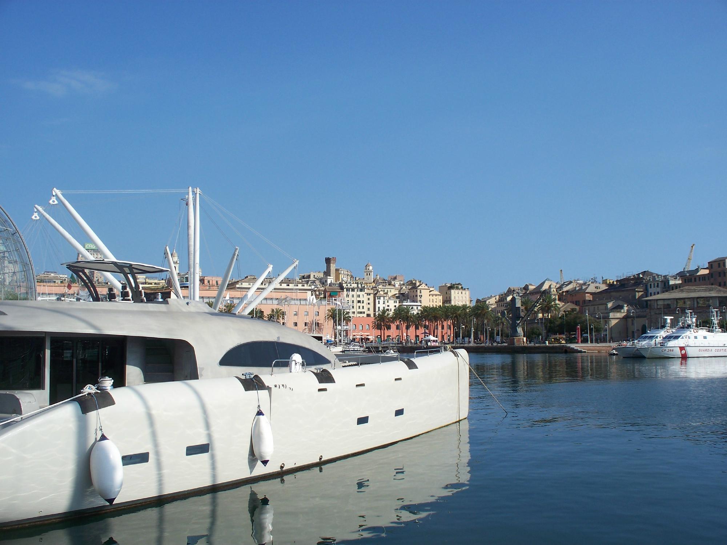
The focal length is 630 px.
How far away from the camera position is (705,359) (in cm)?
7394

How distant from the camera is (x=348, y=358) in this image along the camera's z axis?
21.5 m

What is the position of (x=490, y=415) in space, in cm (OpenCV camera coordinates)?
(484, 543, 2383)

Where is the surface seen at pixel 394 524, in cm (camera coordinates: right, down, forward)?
(52, 428, 1063)

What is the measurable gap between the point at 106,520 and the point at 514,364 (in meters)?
62.0

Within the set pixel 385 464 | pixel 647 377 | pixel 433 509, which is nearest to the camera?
pixel 433 509

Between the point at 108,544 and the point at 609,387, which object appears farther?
the point at 609,387

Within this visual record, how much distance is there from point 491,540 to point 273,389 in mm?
5375

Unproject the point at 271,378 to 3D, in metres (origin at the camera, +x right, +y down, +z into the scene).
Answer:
(-1.95, 2.25, 13.32)

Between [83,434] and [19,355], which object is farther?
[19,355]

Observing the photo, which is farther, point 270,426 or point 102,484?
point 270,426

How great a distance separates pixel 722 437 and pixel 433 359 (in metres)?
8.87

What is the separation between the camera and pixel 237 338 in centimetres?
1455

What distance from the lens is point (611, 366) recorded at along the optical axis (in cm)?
6238

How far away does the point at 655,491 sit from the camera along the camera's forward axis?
1262cm

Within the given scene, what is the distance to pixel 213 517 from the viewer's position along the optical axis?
10758 millimetres

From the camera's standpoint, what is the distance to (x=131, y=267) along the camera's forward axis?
15.3 m

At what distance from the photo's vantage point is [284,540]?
995 centimetres

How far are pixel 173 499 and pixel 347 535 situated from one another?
133 inches

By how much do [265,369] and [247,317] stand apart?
2630 mm

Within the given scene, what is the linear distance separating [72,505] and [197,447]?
2292 mm

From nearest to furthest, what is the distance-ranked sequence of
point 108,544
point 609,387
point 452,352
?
point 108,544 → point 452,352 → point 609,387

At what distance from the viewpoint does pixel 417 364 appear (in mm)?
18188
